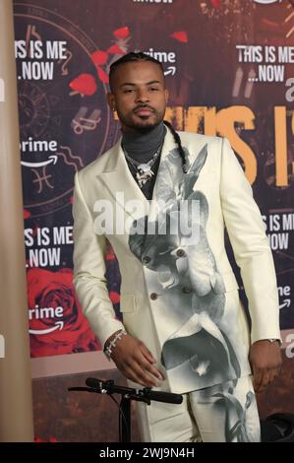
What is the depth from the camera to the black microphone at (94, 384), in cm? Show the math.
Edge pixels: (85, 381), (102, 384)
Real size across the view ≈ 5.4 cm
Size in pixels = √((102 - 85)² + (384 - 381)²) = 17 px
Focal length ≈ 720 px
Distance = focal length · real size / size in pixels = 720 · 5.4 / 17 = 228.7 cm
